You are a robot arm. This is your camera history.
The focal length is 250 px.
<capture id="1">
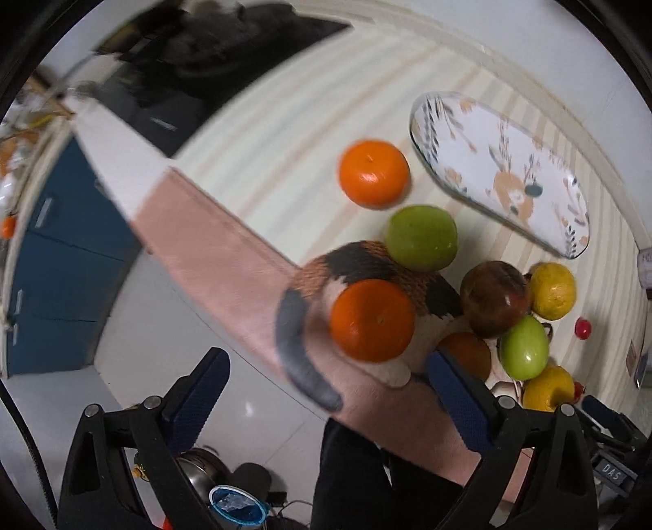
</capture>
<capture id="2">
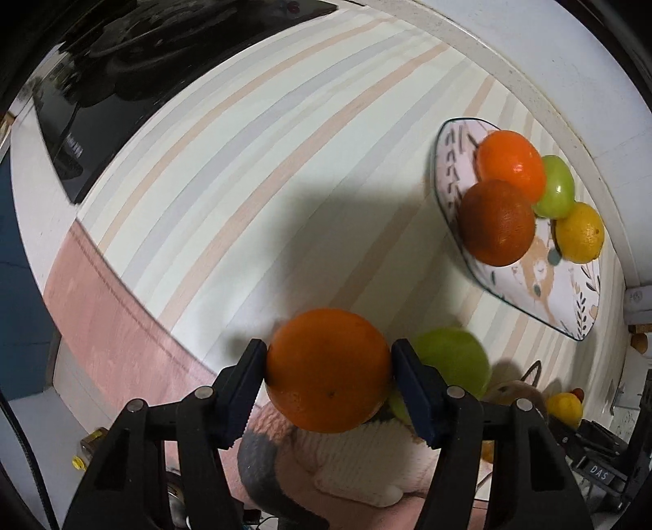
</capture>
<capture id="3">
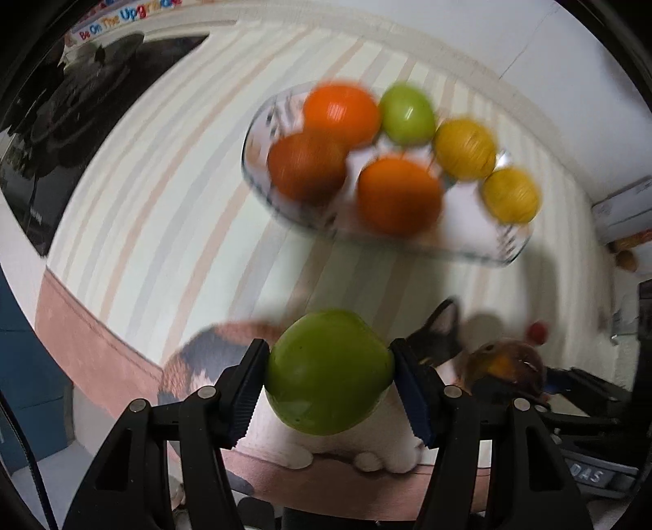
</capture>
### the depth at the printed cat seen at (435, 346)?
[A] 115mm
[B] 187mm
B

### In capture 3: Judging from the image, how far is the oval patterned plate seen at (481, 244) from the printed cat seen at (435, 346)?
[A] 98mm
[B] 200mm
A

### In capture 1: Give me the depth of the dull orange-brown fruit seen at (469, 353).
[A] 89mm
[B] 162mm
B

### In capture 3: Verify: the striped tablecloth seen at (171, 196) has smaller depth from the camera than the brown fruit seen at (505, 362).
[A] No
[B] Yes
A

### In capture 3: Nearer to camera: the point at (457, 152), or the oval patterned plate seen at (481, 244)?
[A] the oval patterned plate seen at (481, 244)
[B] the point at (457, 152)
B

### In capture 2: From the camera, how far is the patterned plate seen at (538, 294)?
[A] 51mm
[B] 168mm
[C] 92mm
B

